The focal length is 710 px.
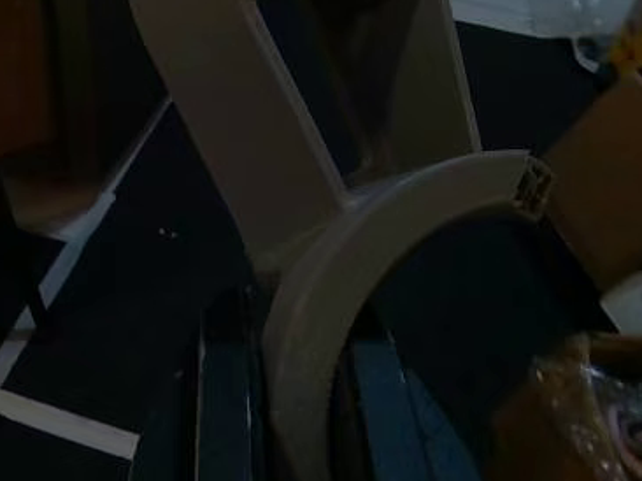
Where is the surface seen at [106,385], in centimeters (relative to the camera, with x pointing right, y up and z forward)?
(-27.6, -18.7, 90.2)

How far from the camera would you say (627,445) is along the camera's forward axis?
57.7cm

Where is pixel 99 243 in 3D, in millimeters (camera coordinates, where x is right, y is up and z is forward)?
(-339, -5, 1063)

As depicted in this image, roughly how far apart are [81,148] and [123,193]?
0.108 m

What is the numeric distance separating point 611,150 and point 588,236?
12.6 centimetres

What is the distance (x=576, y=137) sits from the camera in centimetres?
111.5

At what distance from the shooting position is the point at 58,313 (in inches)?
37.96

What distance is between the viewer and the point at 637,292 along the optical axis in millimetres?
996

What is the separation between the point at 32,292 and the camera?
91.5 centimetres

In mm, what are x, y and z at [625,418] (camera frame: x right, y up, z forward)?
(229, -135, 585)

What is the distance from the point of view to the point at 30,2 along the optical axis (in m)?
0.551

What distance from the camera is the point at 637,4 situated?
1456 mm

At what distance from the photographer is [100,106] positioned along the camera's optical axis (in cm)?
103.9

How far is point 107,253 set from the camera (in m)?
1.052
